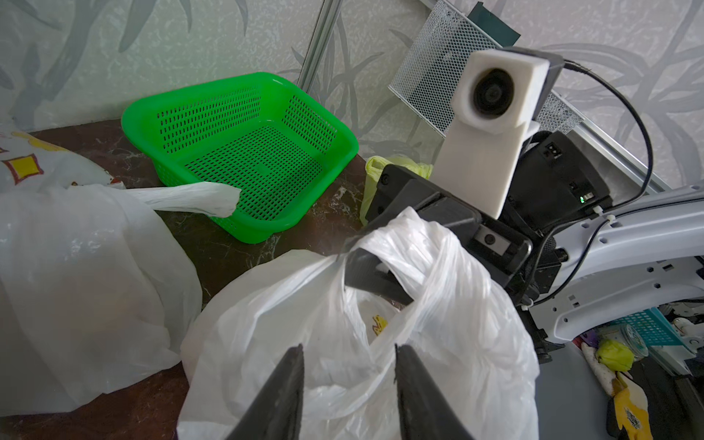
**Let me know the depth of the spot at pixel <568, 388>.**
around 58.4 cm

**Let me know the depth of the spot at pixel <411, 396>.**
around 7.2 cm

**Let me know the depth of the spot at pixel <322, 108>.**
around 58.0 cm

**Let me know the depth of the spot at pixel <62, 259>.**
around 19.0 cm

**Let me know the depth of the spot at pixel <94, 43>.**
around 35.9 cm

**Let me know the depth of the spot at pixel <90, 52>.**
around 36.2 cm

